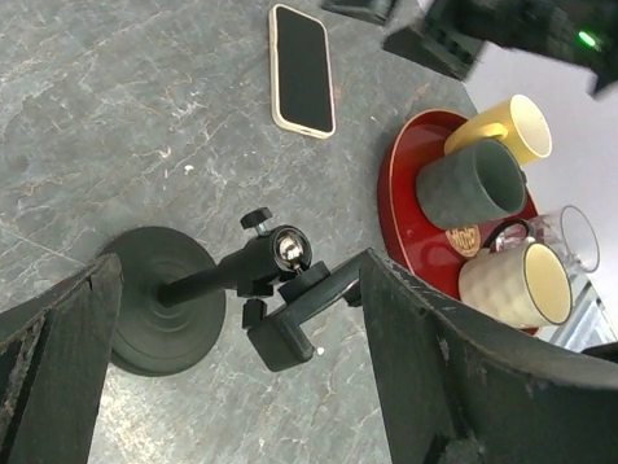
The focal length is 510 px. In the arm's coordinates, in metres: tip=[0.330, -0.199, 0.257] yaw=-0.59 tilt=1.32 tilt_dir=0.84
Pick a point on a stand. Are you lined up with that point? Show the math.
Stand: pixel (174, 301)
Spot straight below the gripper: (60, 349)
Gap right in the image ~ 0.066 m
Gap up in the image ~ 0.034 m
Image right, in the arm's axes = (cos(yaw), sin(yaw)) = (cos(-0.59), sin(-0.59)) = (0.831, -0.556)
Image up, in the arm's axes = (-sin(yaw), cos(yaw)) = (0.556, 0.831)
Move = gap right * image right + gap up * image up = 0.066 * (0.831, -0.556) + 0.034 * (0.556, 0.831) = (0.074, -0.008) m
Target = tip + move = (0.330, -0.199) + (0.074, -0.008) = (0.404, -0.207) m
Distance to move = sqrt(0.074**2 + (-0.008)**2) = 0.074 m
Lined up (within 0.02 m)? 0.074 >= 0.02, so no
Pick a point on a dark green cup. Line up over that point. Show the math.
Dark green cup: pixel (473, 187)
Spot straight below the gripper: (60, 349)
Gap right in the image ~ 0.375 m
Gap up in the image ~ 0.177 m
Image right, in the arm's axes = (cos(yaw), sin(yaw)) = (cos(-0.59), sin(-0.59)) = (0.831, -0.556)
Image up, in the arm's axes = (-sin(yaw), cos(yaw)) = (0.556, 0.831)
Move = gap right * image right + gap up * image up = 0.375 * (0.831, -0.556) + 0.177 * (0.556, 0.831) = (0.410, -0.061) m
Target = tip + move = (0.330, -0.199) + (0.410, -0.061) = (0.740, -0.260) m
Distance to move = sqrt(0.410**2 + (-0.061)**2) = 0.415 m
Lined up already (within 0.02 m)? 0.415 >= 0.02, so no
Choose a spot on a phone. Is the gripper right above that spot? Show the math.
Phone: pixel (299, 57)
Spot straight below the gripper: (60, 349)
Gap right in the image ~ 0.205 m
Gap up in the image ~ 0.318 m
Image right, in the arm's axes = (cos(yaw), sin(yaw)) = (cos(-0.59), sin(-0.59)) = (0.831, -0.556)
Image up, in the arm's axes = (-sin(yaw), cos(yaw)) = (0.556, 0.831)
Move = gap right * image right + gap up * image up = 0.205 * (0.831, -0.556) + 0.318 * (0.556, 0.831) = (0.347, 0.150) m
Target = tip + move = (0.330, -0.199) + (0.347, 0.150) = (0.677, -0.049) m
Distance to move = sqrt(0.347**2 + 0.150**2) = 0.378 m
Lined up (within 0.02 m)? 0.378 >= 0.02, so no
